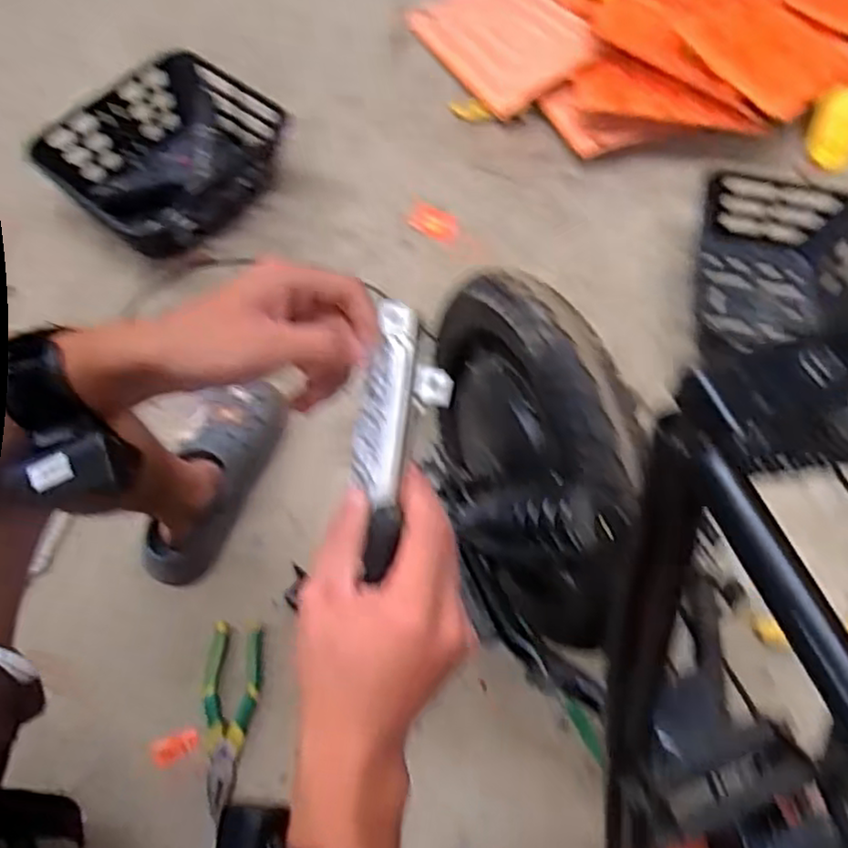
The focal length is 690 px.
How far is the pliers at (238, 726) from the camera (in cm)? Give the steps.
Edge pixels: (249, 632), (216, 829)
Real span across the view ≈ 22.2 cm
Apparent span = √((249 - 216)² + (829 - 632)²) = 200 px
Depth = focal length × real span / apparent span = 690 × 22.2 / 200 = 76.6 cm
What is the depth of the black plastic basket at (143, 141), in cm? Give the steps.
Edge pixels: (235, 78), (95, 218)
Real span across the view ≈ 30.9 cm
Apparent span = √((235 - 95)² + (218 - 78)²) = 198 px
Depth = focal length × real span / apparent span = 690 × 30.9 / 198 = 107.7 cm
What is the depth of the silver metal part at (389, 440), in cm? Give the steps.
Edge pixels: (416, 315), (368, 584)
Real span across the view ≈ 14.6 cm
Apparent span = √((416 - 368)² + (584 - 315)²) = 273 px
Depth = focal length × real span / apparent span = 690 × 14.6 / 273 = 36.9 cm
